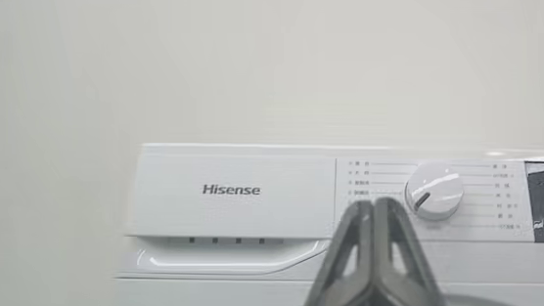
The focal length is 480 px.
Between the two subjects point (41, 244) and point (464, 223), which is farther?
point (41, 244)

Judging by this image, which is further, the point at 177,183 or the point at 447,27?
the point at 447,27

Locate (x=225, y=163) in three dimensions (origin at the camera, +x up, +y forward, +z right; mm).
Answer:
(-12, 505, -45)

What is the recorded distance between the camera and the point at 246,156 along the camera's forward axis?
496 mm

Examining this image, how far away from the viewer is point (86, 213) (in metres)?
1.003

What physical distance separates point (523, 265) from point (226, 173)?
30.8 centimetres

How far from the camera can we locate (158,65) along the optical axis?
106.5cm

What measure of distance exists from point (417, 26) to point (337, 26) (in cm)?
15.9

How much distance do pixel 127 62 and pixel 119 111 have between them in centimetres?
10.6

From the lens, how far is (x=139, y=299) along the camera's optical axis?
46.8cm

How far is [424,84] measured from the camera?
2.969 ft

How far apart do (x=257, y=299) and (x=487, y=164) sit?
0.265m

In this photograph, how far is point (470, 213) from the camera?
45.2 centimetres

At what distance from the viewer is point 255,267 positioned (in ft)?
1.522

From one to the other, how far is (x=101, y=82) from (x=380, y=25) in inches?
22.98

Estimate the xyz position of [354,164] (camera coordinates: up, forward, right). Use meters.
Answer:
(-0.012, 0.487, 0.083)

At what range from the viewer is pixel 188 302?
0.462m

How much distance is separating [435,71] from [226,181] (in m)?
0.574

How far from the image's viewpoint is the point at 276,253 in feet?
1.530

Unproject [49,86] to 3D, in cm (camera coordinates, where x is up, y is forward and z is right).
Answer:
(13.6, 113.5, -45.4)
